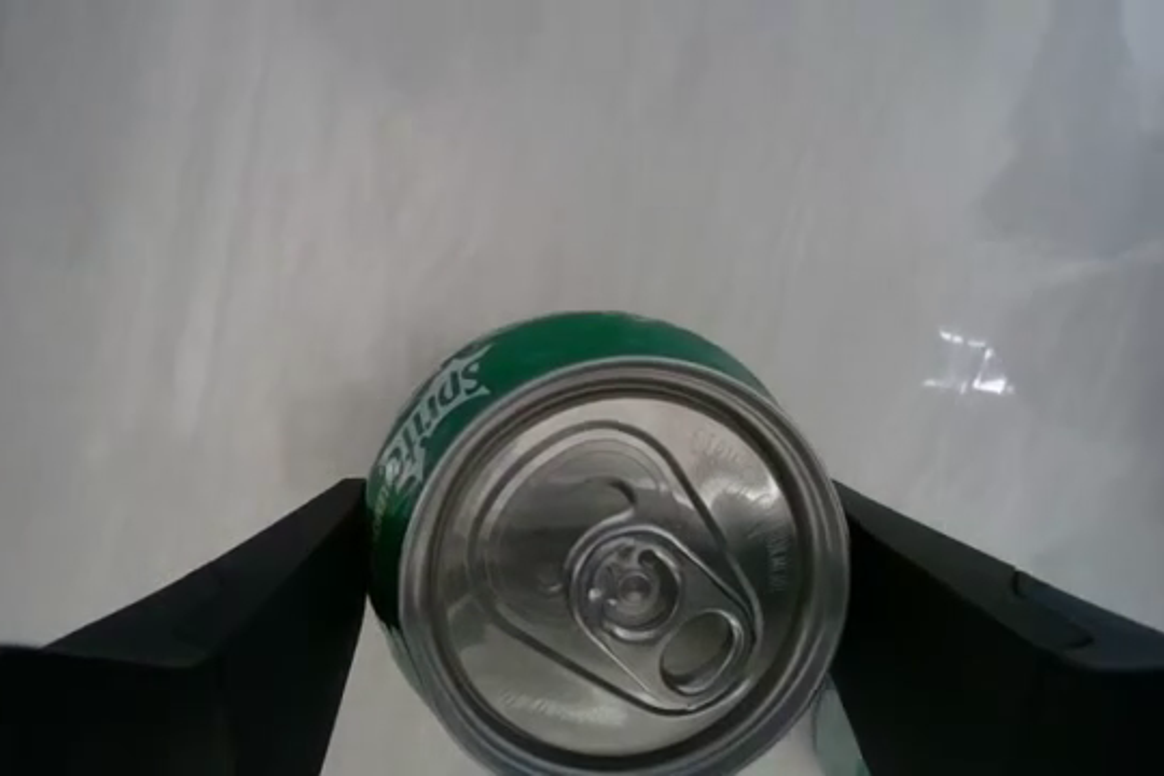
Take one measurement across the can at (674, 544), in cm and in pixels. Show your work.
Actual size ≈ 5.9 cm
Endpoints: (371, 544), (846, 544)
Size in pixels = 846 − 371 = 475 px
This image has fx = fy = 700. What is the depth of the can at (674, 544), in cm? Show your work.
Depth = focal length × actual size / size in pixels = 700 × 5.9 / 475 = 8.7 cm
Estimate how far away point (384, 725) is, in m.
0.224
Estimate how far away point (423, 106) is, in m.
0.217
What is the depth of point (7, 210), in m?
0.206
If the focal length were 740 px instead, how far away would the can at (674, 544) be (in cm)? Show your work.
Depth = focal length × actual size / size in pixels = 740 × 5.9 / 475 = 9.2 cm
